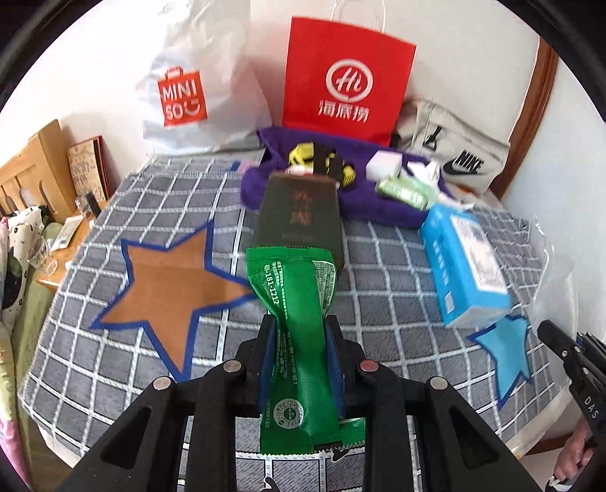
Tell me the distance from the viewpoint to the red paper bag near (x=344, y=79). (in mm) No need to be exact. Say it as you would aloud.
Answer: three hundred fourteen millimetres
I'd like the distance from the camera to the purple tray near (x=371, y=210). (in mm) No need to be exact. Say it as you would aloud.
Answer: two hundred ninety-two millimetres
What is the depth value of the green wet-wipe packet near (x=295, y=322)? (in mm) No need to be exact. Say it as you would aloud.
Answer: one hundred thirteen millimetres
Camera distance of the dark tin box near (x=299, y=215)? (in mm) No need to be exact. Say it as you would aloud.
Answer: two hundred nine millimetres
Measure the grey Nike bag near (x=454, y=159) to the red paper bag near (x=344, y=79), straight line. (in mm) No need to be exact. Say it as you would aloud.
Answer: two hundred ninety-four millimetres
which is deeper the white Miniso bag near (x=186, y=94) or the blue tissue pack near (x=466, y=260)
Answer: the white Miniso bag
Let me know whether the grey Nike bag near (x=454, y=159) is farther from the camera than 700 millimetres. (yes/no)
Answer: no
